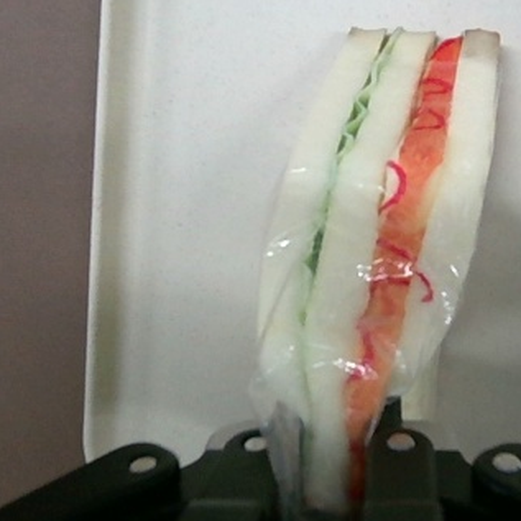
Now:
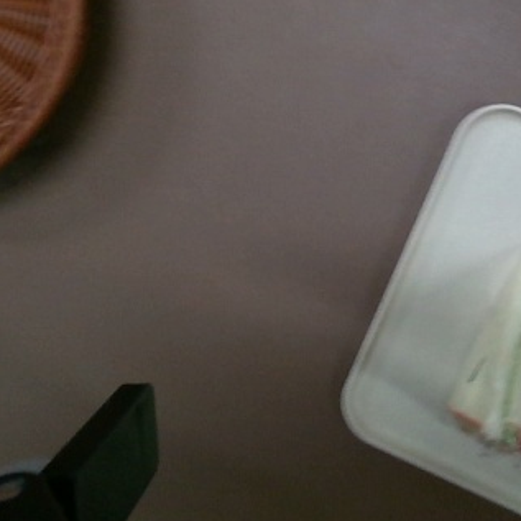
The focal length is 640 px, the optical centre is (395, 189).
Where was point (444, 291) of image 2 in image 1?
[211, 200]
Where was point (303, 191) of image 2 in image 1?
out of view
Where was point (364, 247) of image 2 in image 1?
[40, 160]
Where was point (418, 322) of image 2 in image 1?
[183, 278]
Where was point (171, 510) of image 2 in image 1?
out of view
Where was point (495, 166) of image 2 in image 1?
out of view
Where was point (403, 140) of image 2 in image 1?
out of view
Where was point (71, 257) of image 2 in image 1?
out of view
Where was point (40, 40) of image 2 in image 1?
out of view
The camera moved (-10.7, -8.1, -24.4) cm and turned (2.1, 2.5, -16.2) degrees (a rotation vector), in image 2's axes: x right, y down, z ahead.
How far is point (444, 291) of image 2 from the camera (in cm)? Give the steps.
Same point in image 1: (211, 200)
Lens distortion: small
Corrected for the turn = (211, 200) rotated by (-2.1, -2.5, 16.2) degrees = (182, 167)
Parallax in x = 182 - 444 = -262 px
Pixels from centre = 182 - 395 = -213 px
Depth = (focal length × move right - pixels from centre × move ahead) / parallax = (640 × (-10.7) - (-213) × (-24.4)) / (-262) = (-6848 - 5197.2) / (-262) = -12045.2 / (-262) = 46.0 cm
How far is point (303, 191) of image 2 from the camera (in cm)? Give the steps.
Same point in image 1: out of view, so can't triangulate
Depth by eye ≈ 46.9 cm
